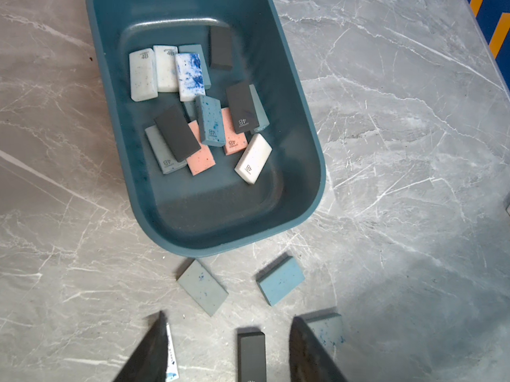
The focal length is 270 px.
Query: State the up/down offset of the white sleeved eraser located at 164,51 from the gripper's pointing line in the gripper's own frame. In centimetres, please. Leave out the unit. Count up as positive.
Result: +7.6
Query: What distance lies between the dark grey eraser located at 172,124 and the tips of the gripper (centimetres)? Leave out the unit.
Result: 19.0
Query: I'm aiming for the pale blue speckled block located at 285,277: left or right from here?
Result: right
